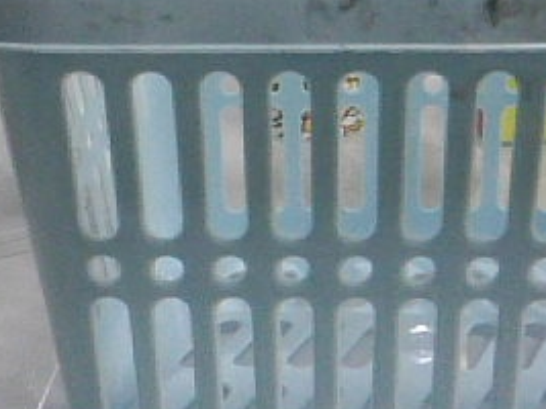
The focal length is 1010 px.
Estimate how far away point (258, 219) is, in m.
0.29
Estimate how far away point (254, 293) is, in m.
0.31
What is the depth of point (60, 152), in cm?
28.8
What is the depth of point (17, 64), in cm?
28.0
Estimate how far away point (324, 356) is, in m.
0.32
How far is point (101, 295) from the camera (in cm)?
30.9
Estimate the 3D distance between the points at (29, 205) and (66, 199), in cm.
1.6
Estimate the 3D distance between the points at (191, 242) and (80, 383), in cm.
6.9
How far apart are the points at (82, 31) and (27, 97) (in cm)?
4.3
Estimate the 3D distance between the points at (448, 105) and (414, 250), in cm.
4.7
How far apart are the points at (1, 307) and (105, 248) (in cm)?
18.5
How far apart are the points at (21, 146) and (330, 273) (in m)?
0.10
